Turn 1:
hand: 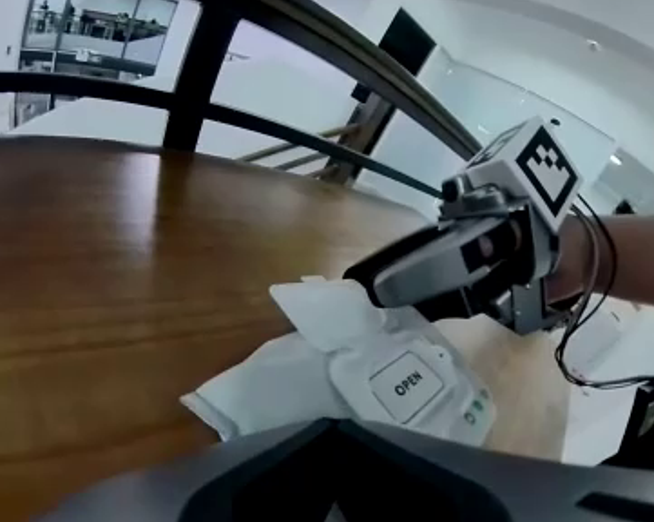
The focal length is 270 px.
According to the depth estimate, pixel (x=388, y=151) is 4006mm from the camera.
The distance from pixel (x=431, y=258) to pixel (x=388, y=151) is 4272mm.
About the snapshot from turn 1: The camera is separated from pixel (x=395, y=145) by 3936mm.
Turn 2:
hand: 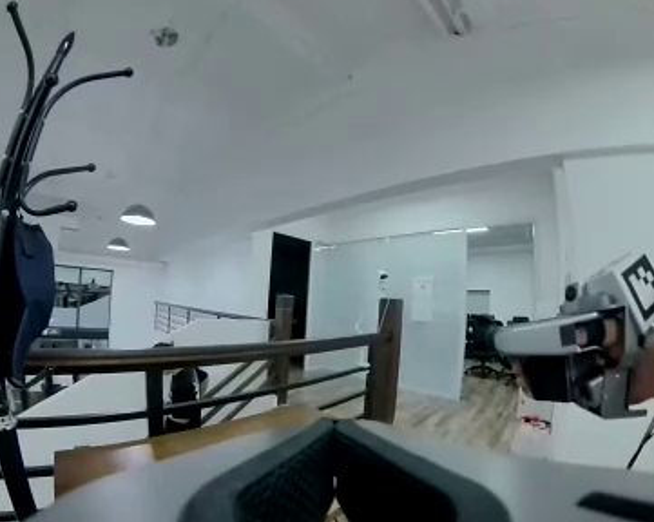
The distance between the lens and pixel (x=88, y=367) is 651mm.
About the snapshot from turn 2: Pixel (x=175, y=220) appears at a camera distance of 5067mm.
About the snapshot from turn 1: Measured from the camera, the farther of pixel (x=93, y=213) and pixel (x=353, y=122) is pixel (x=353, y=122).
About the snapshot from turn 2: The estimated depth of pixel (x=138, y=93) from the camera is 2635mm.
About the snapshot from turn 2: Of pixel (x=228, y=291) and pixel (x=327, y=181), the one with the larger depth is pixel (x=228, y=291).
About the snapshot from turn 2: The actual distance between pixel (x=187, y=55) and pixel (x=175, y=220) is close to 3439mm.
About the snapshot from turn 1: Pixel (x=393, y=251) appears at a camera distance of 235mm.
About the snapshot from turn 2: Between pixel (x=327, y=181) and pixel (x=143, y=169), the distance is 3378mm.
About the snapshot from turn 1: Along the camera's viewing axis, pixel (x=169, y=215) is 240mm out.
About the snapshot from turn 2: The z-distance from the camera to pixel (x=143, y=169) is 3995mm.
